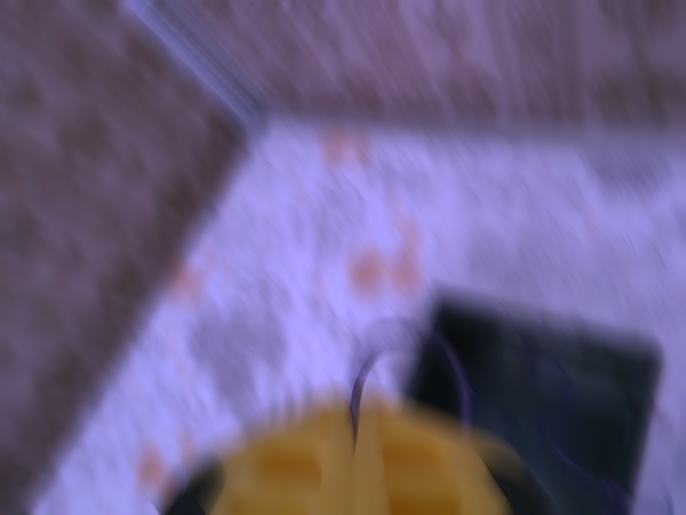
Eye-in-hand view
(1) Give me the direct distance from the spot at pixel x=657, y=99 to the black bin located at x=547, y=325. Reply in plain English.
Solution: They're about 22 centimeters apart.
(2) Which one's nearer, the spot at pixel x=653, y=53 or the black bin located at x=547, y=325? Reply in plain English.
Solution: That would be the black bin located at x=547, y=325.
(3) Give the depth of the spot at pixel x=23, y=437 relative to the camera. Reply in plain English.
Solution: Roughly 54 centimeters from the viewpoint.
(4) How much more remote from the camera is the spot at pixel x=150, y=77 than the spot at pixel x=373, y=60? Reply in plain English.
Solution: 11 centimeters.
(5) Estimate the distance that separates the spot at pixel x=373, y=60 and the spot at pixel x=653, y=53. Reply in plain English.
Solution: Roughly 25 centimeters.
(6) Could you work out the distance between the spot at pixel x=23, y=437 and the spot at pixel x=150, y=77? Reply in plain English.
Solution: I get 49 centimeters.
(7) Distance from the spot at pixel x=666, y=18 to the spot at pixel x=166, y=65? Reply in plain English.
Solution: I get 54 centimeters.
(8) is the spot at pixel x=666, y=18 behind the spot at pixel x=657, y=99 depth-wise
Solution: no
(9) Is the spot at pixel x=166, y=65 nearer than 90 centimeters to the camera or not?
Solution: yes
